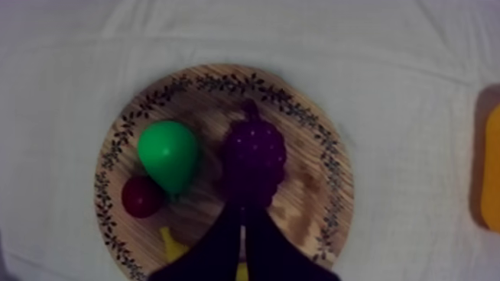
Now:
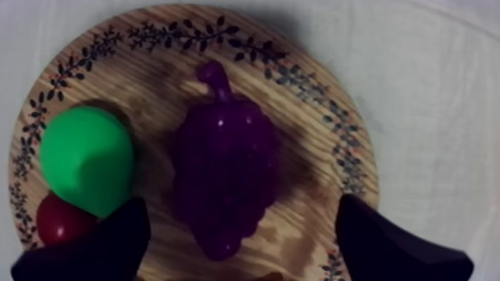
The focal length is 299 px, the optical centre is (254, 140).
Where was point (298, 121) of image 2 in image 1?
[299, 138]
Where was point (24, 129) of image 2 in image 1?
[115, 134]
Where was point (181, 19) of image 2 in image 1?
[229, 73]
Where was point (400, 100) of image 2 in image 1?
[368, 126]
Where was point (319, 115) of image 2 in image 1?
[312, 134]
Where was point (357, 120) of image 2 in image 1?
[336, 137]
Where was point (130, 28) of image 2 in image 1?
[197, 77]
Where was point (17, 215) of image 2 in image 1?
[98, 196]
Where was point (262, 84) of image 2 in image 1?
[278, 114]
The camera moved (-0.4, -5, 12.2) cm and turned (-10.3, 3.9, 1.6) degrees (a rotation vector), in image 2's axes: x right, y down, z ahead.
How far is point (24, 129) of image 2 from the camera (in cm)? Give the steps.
Match in image 1: (115, 134)
Lens distortion: too large to triangulate
Depth ≈ 18.5 cm
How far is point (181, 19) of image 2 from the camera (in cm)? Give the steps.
Match in image 1: (229, 73)
Lens distortion: too large to triangulate
Depth ≈ 18.4 cm
